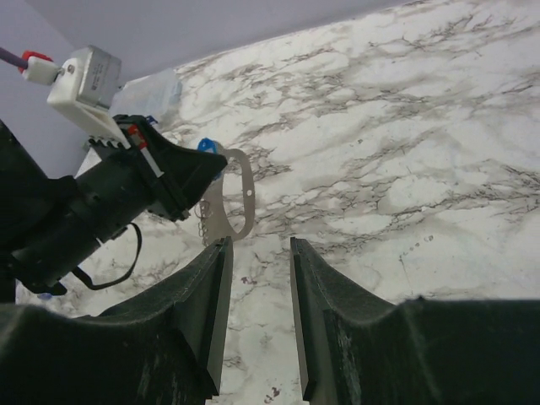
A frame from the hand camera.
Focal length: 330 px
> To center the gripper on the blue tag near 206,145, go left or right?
Left, I think.
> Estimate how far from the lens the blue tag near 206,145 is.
Somewhere near 35.8cm.
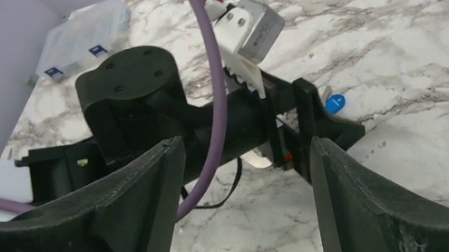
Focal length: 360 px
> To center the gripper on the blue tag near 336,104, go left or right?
Right, I think.
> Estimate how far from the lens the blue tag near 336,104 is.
Somewhere near 44.0cm.
